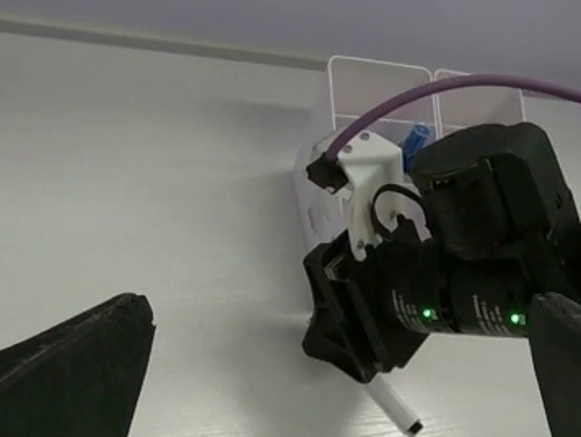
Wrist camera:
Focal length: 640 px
- the spot at pixel (235, 353) observed depth: 47.4 cm
- closer to camera (the spot at pixel (365, 13) vs the spot at pixel (272, 304)): The spot at pixel (272, 304)
- the spot at pixel (487, 434) depth from viewpoint: 48.5 cm
- measured depth of the spot at pixel (59, 7): 67.0 cm
- deeper object, the spot at pixel (64, 83) vs the spot at pixel (552, 222): The spot at pixel (64, 83)
